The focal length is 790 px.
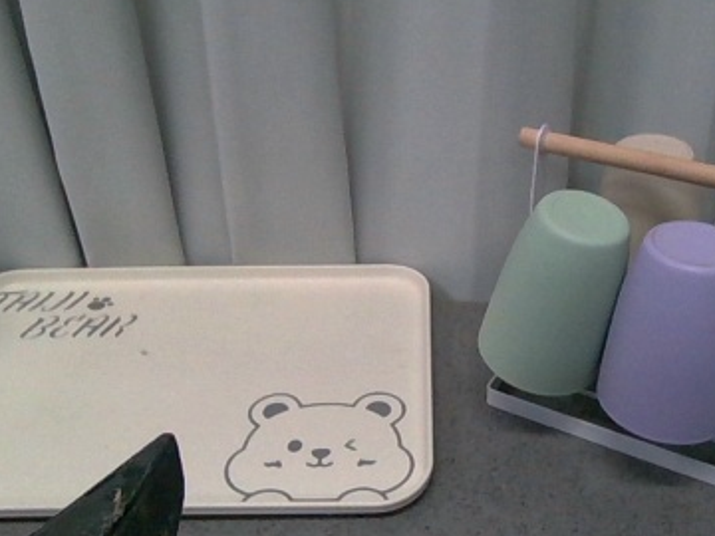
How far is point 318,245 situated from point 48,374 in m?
0.227

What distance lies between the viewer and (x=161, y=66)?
0.609 metres

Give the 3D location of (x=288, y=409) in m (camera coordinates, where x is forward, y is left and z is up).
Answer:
(0.539, 0.045, -0.096)

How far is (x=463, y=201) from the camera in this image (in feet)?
2.028

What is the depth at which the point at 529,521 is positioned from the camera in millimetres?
444

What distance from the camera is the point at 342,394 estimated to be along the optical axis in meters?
0.550

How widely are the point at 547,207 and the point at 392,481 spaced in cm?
18.8

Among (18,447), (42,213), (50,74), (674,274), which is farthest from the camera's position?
(42,213)

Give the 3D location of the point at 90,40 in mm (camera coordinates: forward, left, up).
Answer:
(567, 184, 158)

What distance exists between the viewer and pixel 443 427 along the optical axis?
1.698ft

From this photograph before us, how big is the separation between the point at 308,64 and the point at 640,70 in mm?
243

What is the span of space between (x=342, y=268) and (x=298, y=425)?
0.614 ft

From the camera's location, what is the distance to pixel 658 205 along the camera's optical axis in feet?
1.593

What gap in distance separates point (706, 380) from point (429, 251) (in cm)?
29.4

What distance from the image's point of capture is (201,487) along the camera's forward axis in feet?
1.579

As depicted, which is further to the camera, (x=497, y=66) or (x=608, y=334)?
(x=497, y=66)

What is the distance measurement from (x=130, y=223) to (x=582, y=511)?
0.423 metres

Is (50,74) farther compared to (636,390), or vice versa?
(50,74)

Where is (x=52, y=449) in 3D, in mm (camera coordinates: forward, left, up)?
(520, 193, -116)

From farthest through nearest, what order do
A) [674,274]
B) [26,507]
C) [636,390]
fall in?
[26,507], [636,390], [674,274]

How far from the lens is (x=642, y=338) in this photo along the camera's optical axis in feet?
1.327

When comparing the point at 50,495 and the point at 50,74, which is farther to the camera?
the point at 50,74

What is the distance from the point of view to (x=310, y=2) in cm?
55.2
